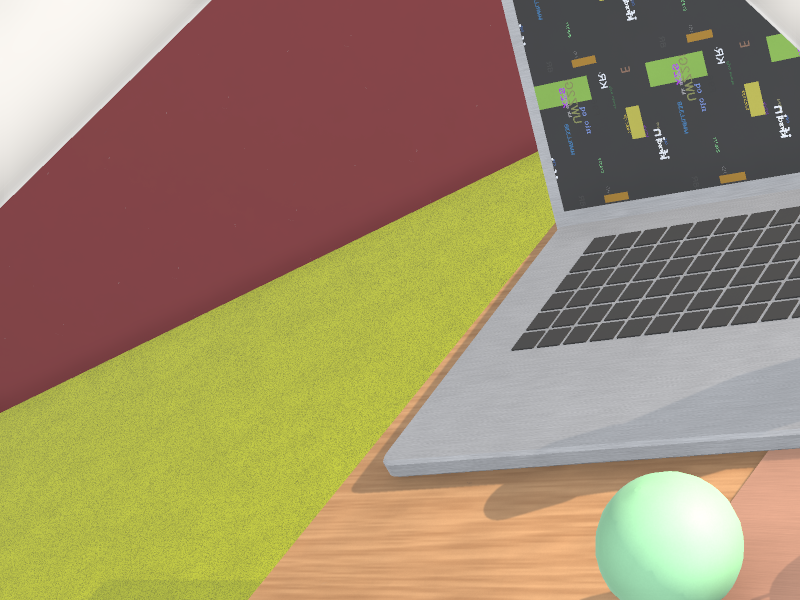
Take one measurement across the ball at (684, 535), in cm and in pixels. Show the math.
True size ≈ 6.5 cm
Opposite edges: (596, 535), (742, 535)
Size in pixels = 742 - 596 = 146 px
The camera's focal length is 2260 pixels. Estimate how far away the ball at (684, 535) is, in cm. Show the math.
Distance = focal length * true size / size in pixels = 2260 * 6.5 / 146 = 100.6 cm
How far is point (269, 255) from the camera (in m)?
3.92
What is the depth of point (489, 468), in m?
1.23
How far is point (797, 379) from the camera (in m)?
1.13
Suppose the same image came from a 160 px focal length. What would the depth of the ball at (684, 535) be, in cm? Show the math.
Distance = focal length * true size / size in pixels = 160 * 6.5 / 146 = 7.1 cm
